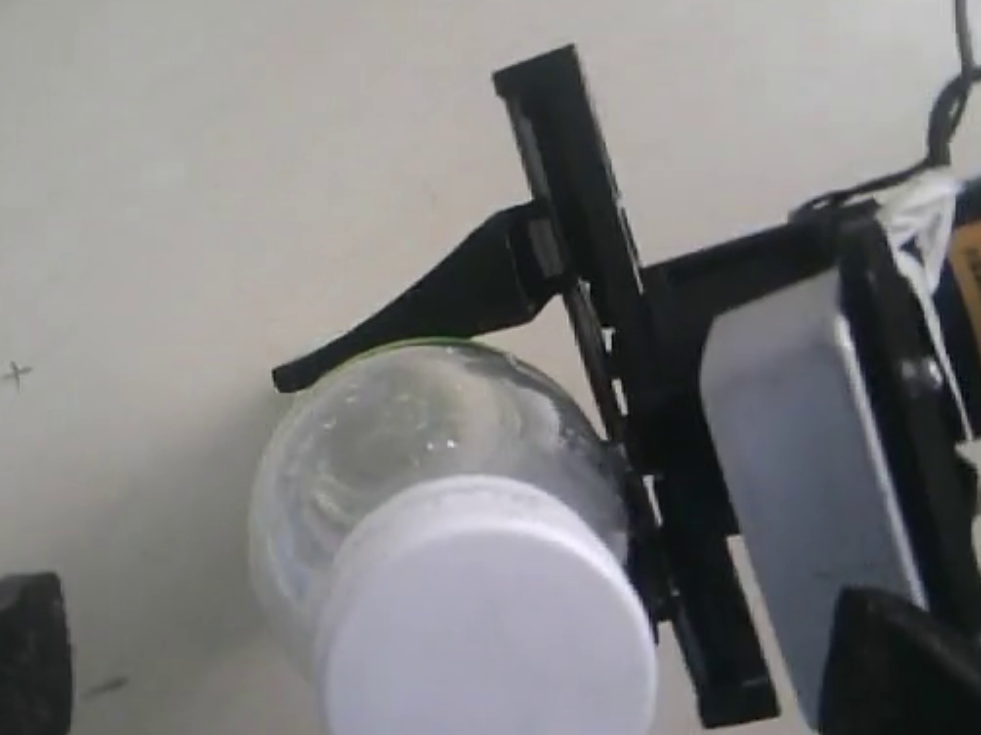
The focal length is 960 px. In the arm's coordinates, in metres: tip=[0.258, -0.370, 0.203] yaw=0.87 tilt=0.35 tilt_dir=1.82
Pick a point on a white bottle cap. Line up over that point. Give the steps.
White bottle cap: at (485, 681)
Where the gripper would land: (462, 653)
Error right in the picture ≈ -0.002 m
Error up in the picture ≈ 0.004 m
Picture right, in the arm's axes = (cos(yaw), sin(yaw)) = (cos(0.87), sin(0.87)) = (0.645, 0.764)
Picture up, in the arm's axes = (-sin(yaw), cos(yaw)) = (-0.764, 0.645)
Move = error right · picture right + error up · picture up = -0.002 · (0.645, 0.764) + 0.004 · (-0.764, 0.645) = (-0.004, 0.001) m
Target = tip + move = (0.258, -0.370) + (-0.004, 0.001) = (0.254, -0.369) m
Length of the move = √((-0.004)² + 0.001²) = 0.004 m
Already lined up (within 0.02 m)? 0.004 < 0.02, so yes
